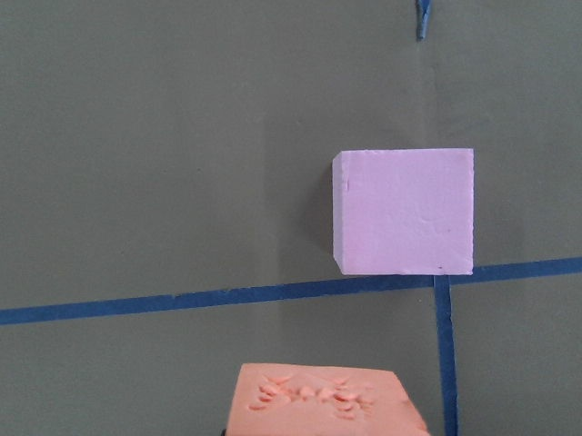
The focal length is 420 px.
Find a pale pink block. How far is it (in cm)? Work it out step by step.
Position in the image: (403, 202)
Edge pixels: (403, 150), (403, 273)
Span in the image = 273 − 150 = 123 px
Real span ≈ 5.8 cm
Depth = focal length × real span / span in the image = 420 × 5.8 / 123 = 19.8 cm
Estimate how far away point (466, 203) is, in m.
0.197
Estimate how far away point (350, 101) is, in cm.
25.2
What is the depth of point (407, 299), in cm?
25.8
